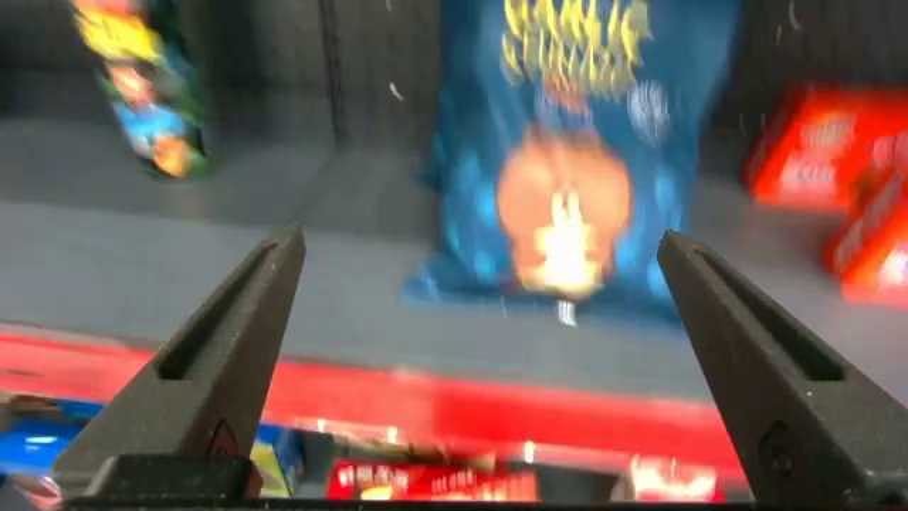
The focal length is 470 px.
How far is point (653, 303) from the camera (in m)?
0.307
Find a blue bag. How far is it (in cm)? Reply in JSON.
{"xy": [582, 78], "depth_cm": 29.8}
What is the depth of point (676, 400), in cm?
28.1
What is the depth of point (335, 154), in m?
0.500
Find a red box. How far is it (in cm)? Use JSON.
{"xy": [833, 142], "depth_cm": 42.3}
